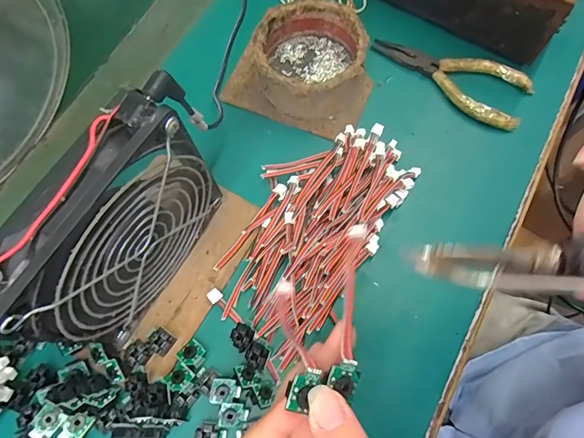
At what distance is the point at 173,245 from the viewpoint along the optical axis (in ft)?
0.87

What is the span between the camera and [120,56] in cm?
35.2

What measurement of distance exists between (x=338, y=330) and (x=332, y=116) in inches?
7.63

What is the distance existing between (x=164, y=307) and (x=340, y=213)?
0.444ft

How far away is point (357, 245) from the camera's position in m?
0.29

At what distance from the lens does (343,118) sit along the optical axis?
1.064 feet

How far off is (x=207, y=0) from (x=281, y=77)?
0.14 meters

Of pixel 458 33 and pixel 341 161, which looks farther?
pixel 458 33

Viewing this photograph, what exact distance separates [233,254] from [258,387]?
9.0 cm

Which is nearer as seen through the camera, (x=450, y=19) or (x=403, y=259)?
(x=403, y=259)

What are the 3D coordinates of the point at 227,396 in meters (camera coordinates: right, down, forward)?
(-0.039, 0.110, 0.258)

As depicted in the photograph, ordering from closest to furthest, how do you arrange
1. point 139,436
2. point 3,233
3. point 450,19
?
1. point 3,233
2. point 139,436
3. point 450,19

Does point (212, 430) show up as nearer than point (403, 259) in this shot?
Yes

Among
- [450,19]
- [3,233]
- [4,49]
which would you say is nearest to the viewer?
[3,233]

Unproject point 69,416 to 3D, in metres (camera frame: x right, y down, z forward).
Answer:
(-0.134, 0.120, 0.262)

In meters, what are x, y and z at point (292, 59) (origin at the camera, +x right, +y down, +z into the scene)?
(0.002, -0.131, 0.340)

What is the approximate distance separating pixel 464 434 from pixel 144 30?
44.3cm

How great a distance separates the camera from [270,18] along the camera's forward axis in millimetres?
315

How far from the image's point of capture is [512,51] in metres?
0.32

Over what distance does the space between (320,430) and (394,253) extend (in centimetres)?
16.0

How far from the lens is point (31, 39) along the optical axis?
0.29 m

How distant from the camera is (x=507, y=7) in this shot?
0.30 m

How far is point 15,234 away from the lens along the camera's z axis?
17.9 centimetres
